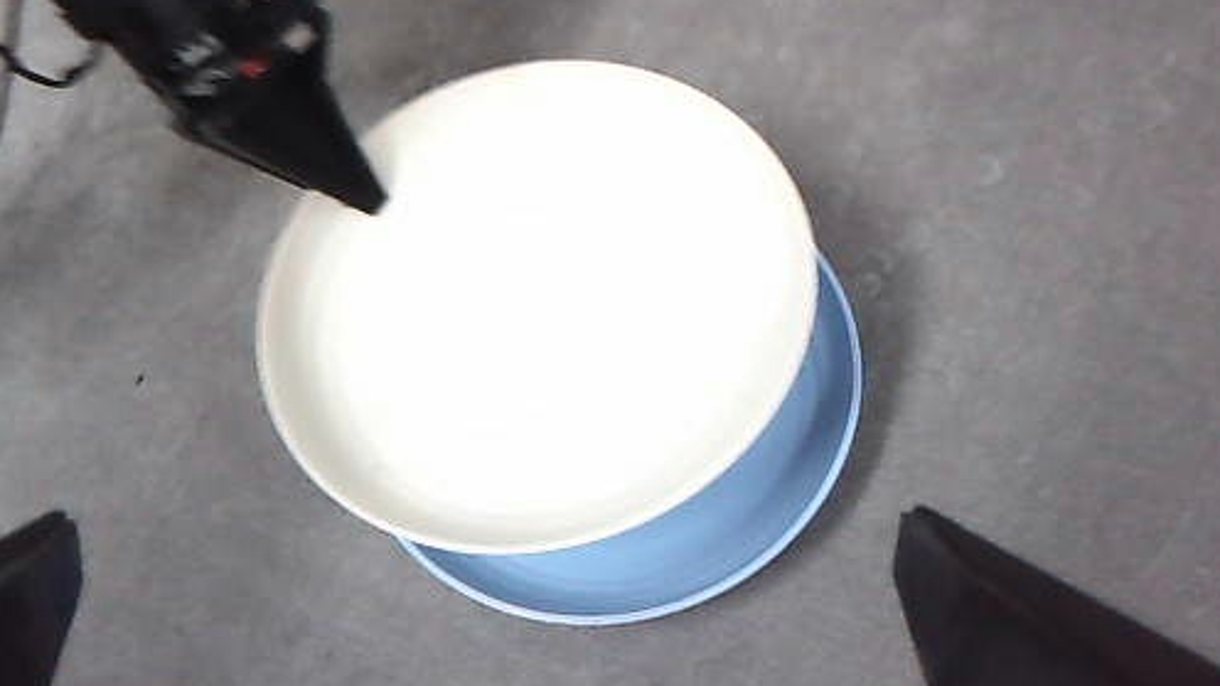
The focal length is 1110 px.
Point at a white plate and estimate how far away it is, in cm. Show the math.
Location: (530, 293)
Endpoints: (261, 307), (812, 307)
Apparent size = 812 - 261 = 551 px
True size ~ 19.5 cm
Distance = focal length * true size / apparent size = 1110 * 19.5 / 551 = 39.3 cm
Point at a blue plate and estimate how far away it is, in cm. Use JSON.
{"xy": [763, 480], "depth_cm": 40.9}
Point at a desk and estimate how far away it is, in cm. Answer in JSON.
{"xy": [1058, 65], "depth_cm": 47.5}
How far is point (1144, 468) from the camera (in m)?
0.39
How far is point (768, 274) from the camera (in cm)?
37.6
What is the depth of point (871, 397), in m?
0.42
